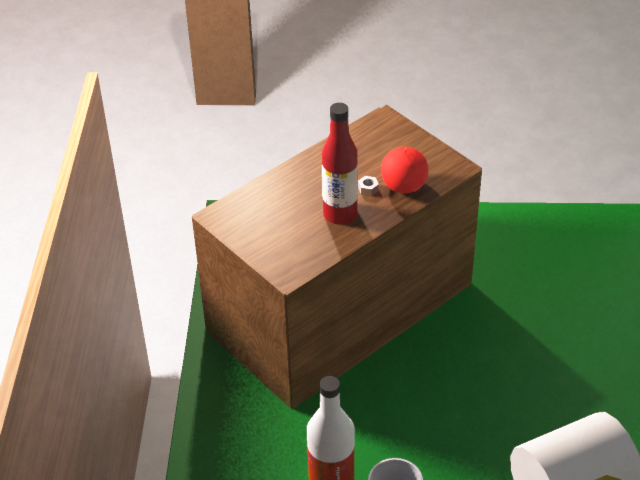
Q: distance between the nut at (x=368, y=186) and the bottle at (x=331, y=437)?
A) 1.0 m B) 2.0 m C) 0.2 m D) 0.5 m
D

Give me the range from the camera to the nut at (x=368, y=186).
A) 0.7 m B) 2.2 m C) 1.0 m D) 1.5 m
B

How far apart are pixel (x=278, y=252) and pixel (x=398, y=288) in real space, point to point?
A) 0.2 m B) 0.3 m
B

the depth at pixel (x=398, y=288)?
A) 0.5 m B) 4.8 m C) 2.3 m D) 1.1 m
C

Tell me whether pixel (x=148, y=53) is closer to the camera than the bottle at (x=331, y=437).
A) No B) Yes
A

